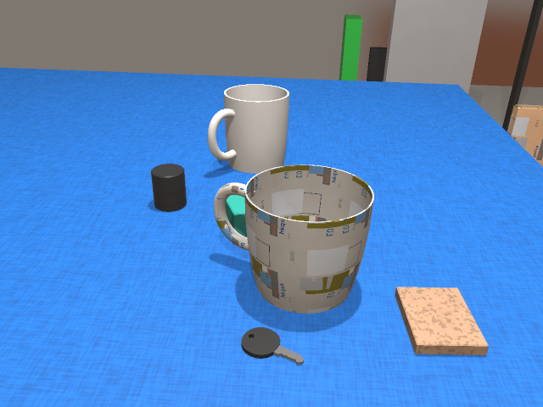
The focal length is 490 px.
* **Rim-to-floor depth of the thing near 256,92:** 0.086 m
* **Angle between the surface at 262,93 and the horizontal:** 90°
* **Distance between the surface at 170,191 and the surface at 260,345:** 0.213 m
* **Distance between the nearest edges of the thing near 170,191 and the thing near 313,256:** 0.090 m
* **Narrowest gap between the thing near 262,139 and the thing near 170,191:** 0.057 m
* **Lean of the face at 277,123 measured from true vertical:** 1°
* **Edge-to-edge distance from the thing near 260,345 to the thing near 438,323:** 0.077 m
